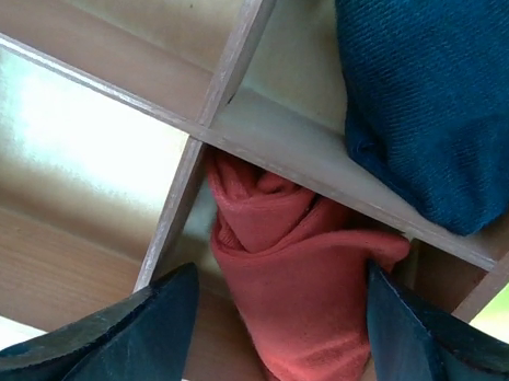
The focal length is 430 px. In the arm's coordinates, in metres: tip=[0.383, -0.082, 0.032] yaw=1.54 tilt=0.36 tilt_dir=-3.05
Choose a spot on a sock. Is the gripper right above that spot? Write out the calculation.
Sock: at (443, 124)
Going straight down, the gripper lands at: (280, 274)
Gap right in the image: about 0.042 m
Gap up in the image: about 0.058 m
Image right, in the arm's axes = (cos(yaw), sin(yaw)) = (cos(1.54), sin(1.54)) = (0.031, 1.000)
Image up, in the arm's axes = (-sin(yaw), cos(yaw)) = (-1.000, 0.031)
Move = gap right * image right + gap up * image up = 0.042 * (0.031, 1.000) + 0.058 * (-1.000, 0.031) = (-0.057, 0.044) m
Goal = tip + move = (0.383, -0.082) + (-0.057, 0.044) = (0.326, -0.038) m
Length of the move = sqrt((-0.057)^2 + 0.044^2) = 0.072 m
Lined up (within 0.02 m)? 0.072 >= 0.02, so no
